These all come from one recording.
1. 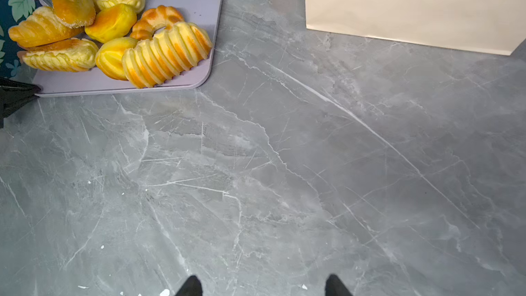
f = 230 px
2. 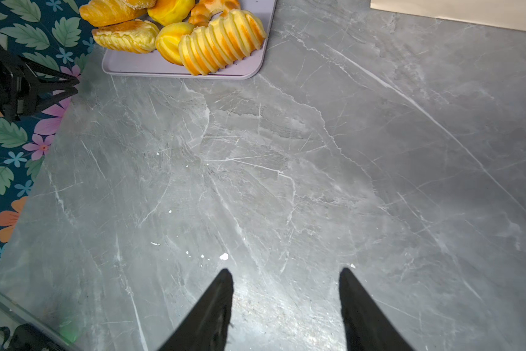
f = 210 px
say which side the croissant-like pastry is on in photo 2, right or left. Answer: left
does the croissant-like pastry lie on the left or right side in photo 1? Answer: left
